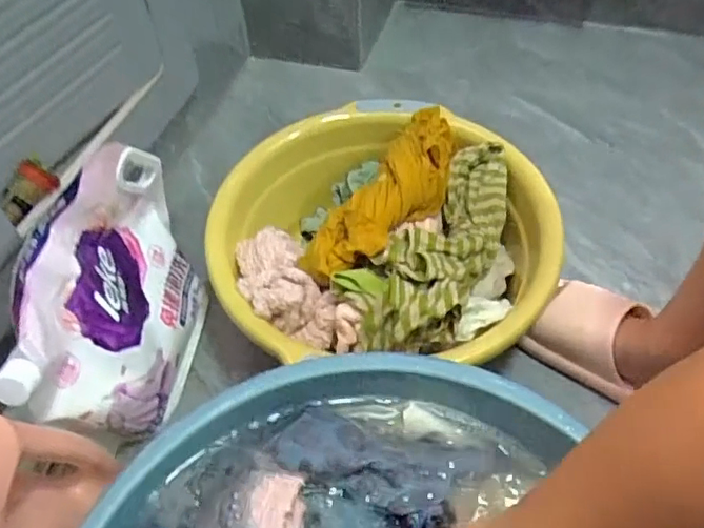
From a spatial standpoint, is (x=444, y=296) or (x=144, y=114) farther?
(x=144, y=114)

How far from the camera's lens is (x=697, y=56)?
3.360 ft

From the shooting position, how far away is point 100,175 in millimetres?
541

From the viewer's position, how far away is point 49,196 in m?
0.648

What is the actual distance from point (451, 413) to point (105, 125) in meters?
0.590

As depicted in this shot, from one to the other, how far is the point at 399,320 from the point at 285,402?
0.121 metres

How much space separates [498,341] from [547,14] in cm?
87.2

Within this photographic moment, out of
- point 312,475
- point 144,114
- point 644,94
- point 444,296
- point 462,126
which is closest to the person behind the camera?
point 312,475

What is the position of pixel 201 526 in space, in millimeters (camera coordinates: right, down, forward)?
(-111, 194, 435)

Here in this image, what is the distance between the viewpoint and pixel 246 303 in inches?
22.39

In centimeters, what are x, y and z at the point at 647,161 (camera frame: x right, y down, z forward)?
(41.0, -14.2, 83.0)

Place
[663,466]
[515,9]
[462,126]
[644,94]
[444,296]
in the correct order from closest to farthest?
[663,466] < [444,296] < [462,126] < [644,94] < [515,9]

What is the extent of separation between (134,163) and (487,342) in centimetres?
39.3

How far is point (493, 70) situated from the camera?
96.8cm

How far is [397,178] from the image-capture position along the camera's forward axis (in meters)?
0.632

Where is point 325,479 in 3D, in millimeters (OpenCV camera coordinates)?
(-21, 171, 468)

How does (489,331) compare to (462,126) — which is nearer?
(489,331)

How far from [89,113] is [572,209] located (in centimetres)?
72.6

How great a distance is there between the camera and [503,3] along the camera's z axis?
1148mm

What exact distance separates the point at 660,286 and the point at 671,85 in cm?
44.6

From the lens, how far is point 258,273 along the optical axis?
614 millimetres

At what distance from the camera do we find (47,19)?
0.773 metres

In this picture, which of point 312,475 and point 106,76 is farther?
point 106,76
